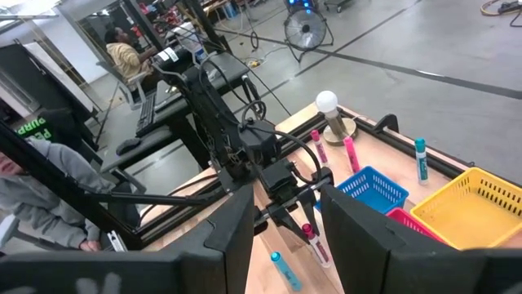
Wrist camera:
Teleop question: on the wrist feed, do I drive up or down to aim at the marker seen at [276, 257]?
Down
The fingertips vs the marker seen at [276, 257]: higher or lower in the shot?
Higher
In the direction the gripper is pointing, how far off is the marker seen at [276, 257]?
24.9 cm
